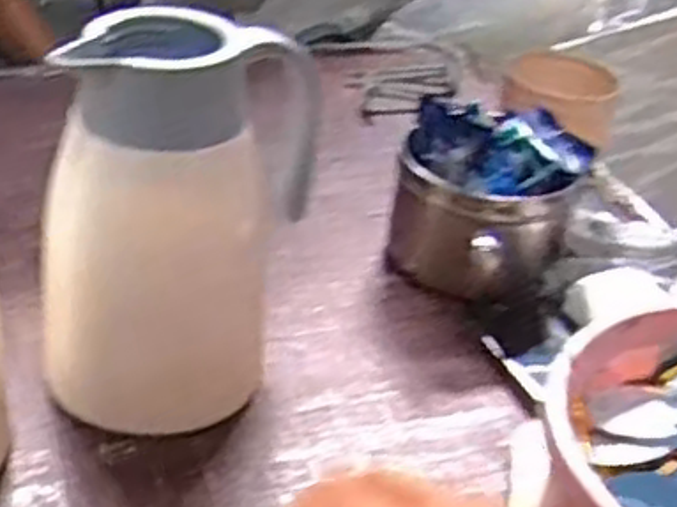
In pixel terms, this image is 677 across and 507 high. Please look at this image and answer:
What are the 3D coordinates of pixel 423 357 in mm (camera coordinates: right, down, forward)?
(59, 73, 761)

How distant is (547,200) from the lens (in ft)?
2.630

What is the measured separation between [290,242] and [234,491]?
27.5 cm

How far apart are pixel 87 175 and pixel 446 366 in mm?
289

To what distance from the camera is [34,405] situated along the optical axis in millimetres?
677

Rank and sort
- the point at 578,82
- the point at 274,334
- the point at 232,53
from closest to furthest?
1. the point at 232,53
2. the point at 274,334
3. the point at 578,82

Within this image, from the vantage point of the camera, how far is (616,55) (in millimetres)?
1233

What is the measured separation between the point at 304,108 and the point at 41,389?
243mm

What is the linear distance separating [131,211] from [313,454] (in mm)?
185

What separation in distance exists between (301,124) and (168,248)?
0.405 feet

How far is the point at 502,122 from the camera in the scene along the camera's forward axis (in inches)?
34.09

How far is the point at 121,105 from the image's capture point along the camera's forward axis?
1.904 ft

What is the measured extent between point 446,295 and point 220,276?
221 millimetres

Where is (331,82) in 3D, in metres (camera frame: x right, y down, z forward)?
(-0.008, -0.183, 1.160)

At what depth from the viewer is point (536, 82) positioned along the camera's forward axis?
0.983 metres

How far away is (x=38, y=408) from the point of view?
2.213 ft

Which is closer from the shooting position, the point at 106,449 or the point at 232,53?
the point at 232,53

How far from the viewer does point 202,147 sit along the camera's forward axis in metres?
0.605

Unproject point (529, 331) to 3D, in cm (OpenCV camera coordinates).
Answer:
(14.1, 5.7, 80.6)

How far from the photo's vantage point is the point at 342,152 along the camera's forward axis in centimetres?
104.7

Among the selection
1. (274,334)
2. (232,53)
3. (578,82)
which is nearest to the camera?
(232,53)

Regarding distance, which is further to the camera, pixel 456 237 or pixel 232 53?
pixel 456 237

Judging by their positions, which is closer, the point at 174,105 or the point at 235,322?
the point at 174,105
